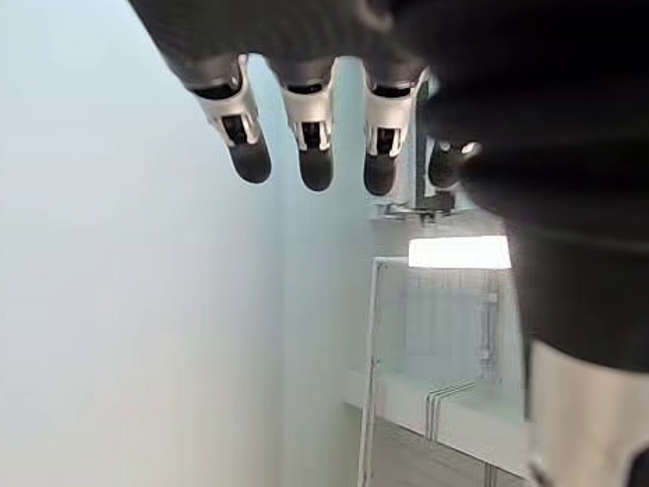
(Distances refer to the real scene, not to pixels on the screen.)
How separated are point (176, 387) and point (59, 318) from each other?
1.545ft

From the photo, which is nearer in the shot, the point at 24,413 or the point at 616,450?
the point at 616,450

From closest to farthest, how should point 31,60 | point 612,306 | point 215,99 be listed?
point 612,306
point 215,99
point 31,60

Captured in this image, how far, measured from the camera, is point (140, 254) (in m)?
1.57

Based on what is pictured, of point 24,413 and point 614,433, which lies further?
point 24,413

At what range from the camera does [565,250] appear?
59 millimetres

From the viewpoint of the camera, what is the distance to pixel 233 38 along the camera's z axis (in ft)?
0.28

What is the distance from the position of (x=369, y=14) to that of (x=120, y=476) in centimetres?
186.1

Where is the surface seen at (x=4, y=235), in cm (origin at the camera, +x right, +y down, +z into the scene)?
(-91.5, -2.8, 134.0)

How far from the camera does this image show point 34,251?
4.559ft

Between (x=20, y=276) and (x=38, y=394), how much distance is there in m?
0.36

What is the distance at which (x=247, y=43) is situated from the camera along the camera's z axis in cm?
8.6

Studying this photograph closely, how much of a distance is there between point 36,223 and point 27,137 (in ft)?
0.85

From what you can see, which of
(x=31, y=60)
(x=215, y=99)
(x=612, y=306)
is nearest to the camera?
(x=612, y=306)

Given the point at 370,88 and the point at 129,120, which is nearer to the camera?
the point at 370,88

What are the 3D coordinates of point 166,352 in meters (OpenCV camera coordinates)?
(-0.570, 0.394, 1.645)

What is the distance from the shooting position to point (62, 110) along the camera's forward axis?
4.636ft

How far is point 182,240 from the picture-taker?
65.24 inches

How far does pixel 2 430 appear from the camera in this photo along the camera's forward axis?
4.467 feet

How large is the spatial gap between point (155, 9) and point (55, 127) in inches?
62.07

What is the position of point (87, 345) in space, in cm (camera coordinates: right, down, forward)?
(-76.4, 32.8, 149.2)

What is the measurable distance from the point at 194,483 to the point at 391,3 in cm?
199.9

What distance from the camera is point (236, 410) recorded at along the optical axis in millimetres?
1828
